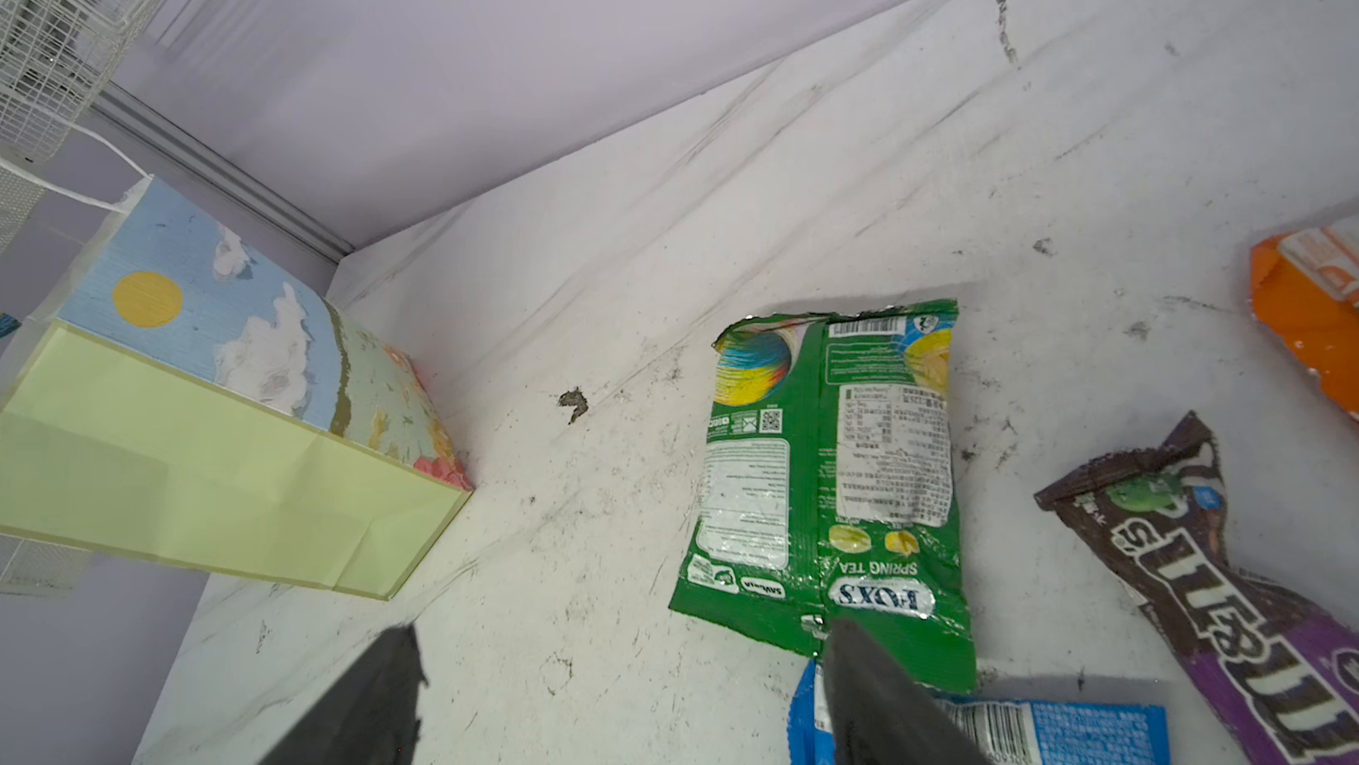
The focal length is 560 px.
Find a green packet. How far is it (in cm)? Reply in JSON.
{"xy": [823, 540], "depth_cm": 25.8}
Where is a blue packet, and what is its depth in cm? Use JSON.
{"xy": [1081, 757], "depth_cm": 18.7}
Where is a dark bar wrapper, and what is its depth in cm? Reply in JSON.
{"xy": [1131, 516], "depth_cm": 19.6}
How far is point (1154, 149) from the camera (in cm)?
27.4
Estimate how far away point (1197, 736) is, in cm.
18.8
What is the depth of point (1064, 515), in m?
0.21
